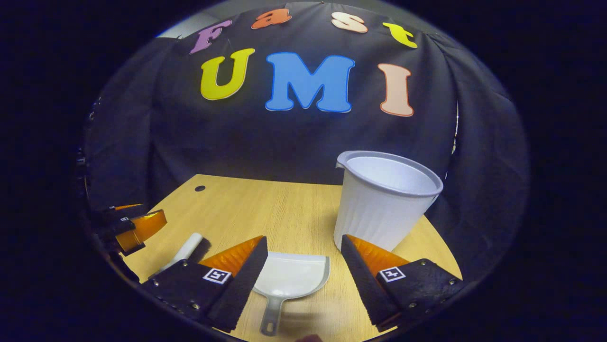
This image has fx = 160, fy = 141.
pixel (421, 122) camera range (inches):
19.7
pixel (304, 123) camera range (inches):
21.6
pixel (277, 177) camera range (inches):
25.8
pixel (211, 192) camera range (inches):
19.1
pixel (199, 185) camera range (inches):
20.8
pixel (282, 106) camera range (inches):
20.3
